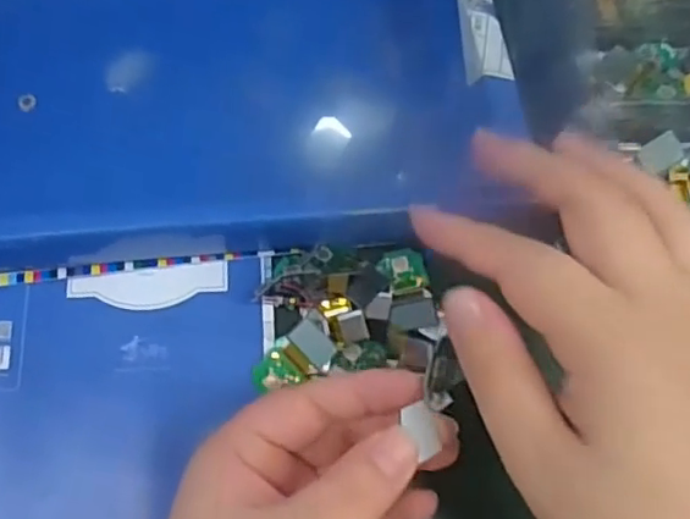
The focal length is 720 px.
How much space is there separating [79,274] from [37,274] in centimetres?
2.1

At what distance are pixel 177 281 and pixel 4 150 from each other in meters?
0.105

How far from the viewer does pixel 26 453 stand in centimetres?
30.8

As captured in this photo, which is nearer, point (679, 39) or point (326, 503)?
point (326, 503)

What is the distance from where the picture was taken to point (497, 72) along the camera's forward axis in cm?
32.6

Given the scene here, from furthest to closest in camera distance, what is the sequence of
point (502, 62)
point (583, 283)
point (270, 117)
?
point (270, 117), point (502, 62), point (583, 283)

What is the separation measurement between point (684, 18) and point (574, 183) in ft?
0.605

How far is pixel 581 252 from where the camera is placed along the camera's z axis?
0.776 ft

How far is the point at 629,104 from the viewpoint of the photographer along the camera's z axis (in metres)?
0.350

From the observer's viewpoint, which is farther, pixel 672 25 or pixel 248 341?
pixel 672 25

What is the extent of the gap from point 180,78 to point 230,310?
0.132 meters

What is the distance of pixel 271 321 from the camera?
0.338m

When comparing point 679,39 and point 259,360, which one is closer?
point 259,360

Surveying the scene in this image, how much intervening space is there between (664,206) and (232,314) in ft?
0.603

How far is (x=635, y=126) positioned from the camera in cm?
34.9

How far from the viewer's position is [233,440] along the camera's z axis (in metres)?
0.256

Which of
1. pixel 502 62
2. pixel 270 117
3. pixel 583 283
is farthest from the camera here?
pixel 270 117

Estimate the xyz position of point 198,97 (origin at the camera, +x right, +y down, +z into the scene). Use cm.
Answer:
(-7.8, -8.7, 37.3)

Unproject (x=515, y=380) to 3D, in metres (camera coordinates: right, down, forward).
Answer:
(0.050, 0.036, 0.226)

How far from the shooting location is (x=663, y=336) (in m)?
0.221

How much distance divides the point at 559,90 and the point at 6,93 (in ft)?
0.900

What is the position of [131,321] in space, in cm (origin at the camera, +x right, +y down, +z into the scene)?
(-10.1, 2.9, 33.1)

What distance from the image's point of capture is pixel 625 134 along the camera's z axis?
0.348 m
